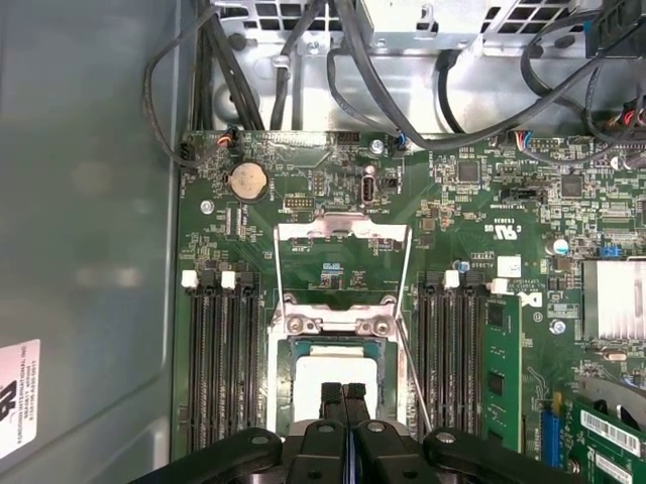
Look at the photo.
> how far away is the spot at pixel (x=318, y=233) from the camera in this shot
Approx. 0.22 m
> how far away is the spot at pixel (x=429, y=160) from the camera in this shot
Approx. 0.22 m
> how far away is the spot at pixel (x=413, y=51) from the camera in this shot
Approx. 0.24 m
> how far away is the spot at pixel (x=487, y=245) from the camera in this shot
Approx. 0.22 m
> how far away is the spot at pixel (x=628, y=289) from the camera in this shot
Approx. 0.21 m
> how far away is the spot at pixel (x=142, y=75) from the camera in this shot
Approx. 0.18 m
